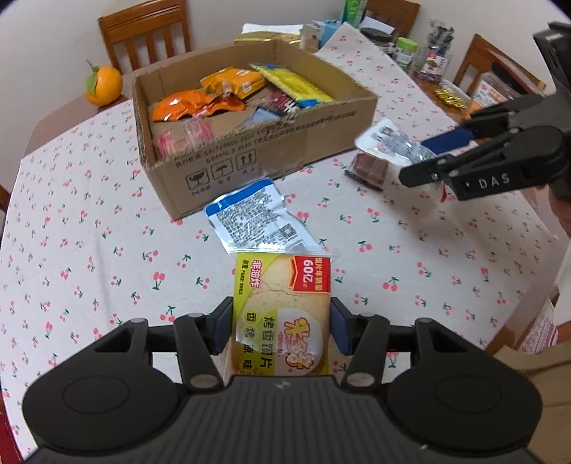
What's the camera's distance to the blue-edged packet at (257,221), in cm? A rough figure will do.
approximately 24 centimeters

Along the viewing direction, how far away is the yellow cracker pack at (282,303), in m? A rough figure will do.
approximately 0.14 meters

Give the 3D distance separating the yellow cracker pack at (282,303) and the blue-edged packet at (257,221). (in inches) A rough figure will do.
approximately 5 inches

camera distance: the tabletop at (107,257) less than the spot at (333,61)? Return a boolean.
true

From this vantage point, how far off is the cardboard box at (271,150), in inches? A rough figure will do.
approximately 10 inches

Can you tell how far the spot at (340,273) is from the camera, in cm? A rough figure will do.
approximately 23 centimeters

